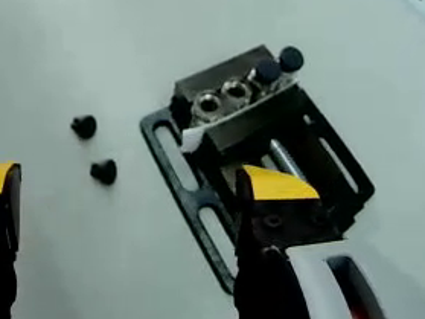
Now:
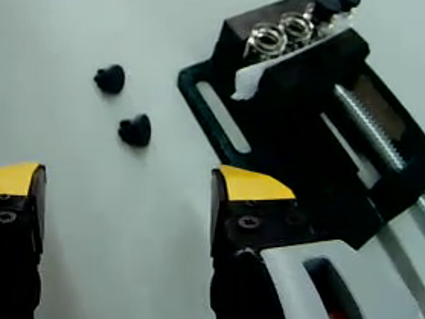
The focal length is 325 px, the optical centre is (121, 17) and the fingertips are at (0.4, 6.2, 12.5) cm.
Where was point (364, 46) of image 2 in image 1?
[304, 103]
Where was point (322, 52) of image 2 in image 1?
[261, 112]
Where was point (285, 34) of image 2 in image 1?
[227, 98]
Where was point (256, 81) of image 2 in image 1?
[199, 139]
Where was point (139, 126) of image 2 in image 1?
[106, 169]
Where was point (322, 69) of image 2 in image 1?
[260, 126]
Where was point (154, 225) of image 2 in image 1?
[120, 248]
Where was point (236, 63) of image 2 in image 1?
[186, 119]
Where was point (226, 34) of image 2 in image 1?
[178, 93]
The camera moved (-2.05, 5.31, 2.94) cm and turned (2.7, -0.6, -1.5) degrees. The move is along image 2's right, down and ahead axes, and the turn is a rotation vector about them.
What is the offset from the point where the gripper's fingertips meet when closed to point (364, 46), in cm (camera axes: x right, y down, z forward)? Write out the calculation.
Same point in image 1: (304, 103)
Lens distortion: too large to triangulate
Depth by eye ~ 15.6 cm
Right of the camera ~ 14.8 cm
Down from the camera ~ 1.7 cm
From the fingertips = (right, down, depth) - fingertips = (14.8, 1.7, 15.6) - (0.4, 6.2, 12.5) = (14.4, -4.5, 3.1) cm
Between the fingers? no
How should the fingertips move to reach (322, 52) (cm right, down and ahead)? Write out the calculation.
Same point in image 1: (261, 112)
Lens distortion: too large to triangulate
Depth by eye ~ 15.5 cm
Right of the camera ~ 11.2 cm
Down from the camera ~ 1.9 cm
From the fingertips = (right, down, depth) - fingertips = (11.2, 1.9, 15.5) - (0.4, 6.2, 12.5) = (10.8, -4.3, 3.0) cm
Between the fingers? no
